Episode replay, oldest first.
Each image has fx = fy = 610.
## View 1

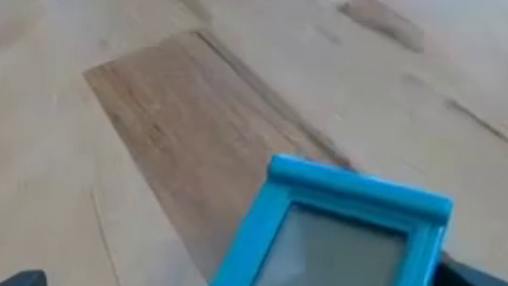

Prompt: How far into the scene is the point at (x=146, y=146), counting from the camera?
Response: 136 millimeters

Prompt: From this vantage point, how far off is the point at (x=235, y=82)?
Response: 148 millimeters

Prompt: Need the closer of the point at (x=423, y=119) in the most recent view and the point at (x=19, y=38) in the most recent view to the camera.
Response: The point at (x=423, y=119) in the most recent view

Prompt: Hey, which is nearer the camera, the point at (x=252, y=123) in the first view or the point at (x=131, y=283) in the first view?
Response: The point at (x=131, y=283) in the first view

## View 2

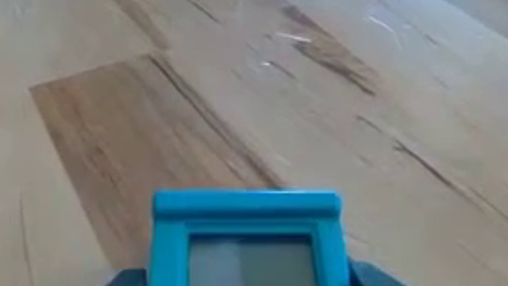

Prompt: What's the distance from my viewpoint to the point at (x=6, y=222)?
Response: 109 millimeters

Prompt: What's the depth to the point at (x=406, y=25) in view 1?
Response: 158 millimeters

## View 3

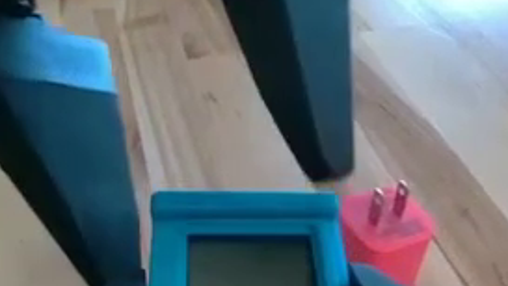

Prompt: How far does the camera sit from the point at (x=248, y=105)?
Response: 395 millimeters

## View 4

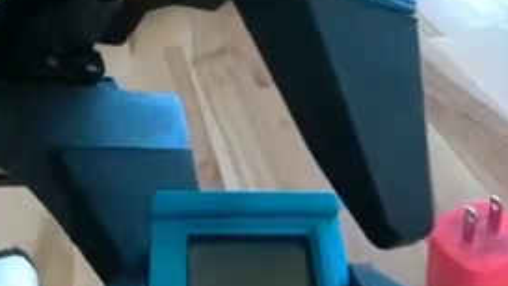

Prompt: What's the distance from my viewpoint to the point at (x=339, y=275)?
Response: 102 millimeters

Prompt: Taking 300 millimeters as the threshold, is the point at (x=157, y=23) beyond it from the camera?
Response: Yes

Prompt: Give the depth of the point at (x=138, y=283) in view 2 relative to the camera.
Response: 95 millimeters

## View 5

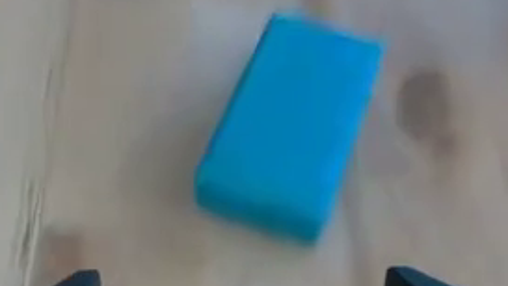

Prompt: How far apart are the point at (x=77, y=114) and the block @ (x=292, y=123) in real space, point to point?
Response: 66 millimeters

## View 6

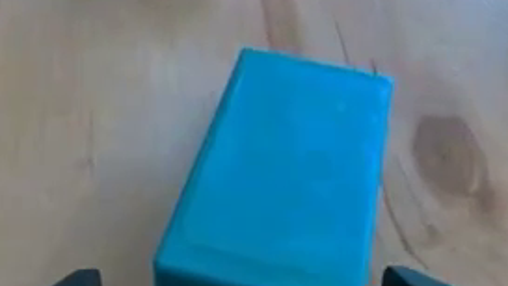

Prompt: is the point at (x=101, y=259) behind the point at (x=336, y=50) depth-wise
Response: No

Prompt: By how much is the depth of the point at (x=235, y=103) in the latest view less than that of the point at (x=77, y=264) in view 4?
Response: 208 millimeters

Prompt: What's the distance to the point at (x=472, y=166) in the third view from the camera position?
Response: 352 millimeters

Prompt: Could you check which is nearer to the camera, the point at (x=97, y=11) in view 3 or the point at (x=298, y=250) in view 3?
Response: The point at (x=298, y=250) in view 3

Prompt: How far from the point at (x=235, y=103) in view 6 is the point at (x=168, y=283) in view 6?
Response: 39 millimeters

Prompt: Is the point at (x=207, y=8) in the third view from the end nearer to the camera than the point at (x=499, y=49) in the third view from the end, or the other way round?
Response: The point at (x=207, y=8) in the third view from the end

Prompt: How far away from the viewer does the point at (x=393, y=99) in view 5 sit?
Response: 188 millimeters

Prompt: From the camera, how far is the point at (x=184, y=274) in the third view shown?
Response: 99 millimeters

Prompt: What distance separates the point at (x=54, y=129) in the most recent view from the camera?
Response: 136 millimeters

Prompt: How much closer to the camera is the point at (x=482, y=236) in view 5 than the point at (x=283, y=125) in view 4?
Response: 240 millimeters

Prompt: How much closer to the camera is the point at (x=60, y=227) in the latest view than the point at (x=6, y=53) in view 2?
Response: 32 millimeters

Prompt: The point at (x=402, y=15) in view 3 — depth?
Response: 496 millimeters

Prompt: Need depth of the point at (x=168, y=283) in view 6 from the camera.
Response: 95 millimeters

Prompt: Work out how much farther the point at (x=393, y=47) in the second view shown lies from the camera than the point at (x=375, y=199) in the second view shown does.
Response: 39 millimeters

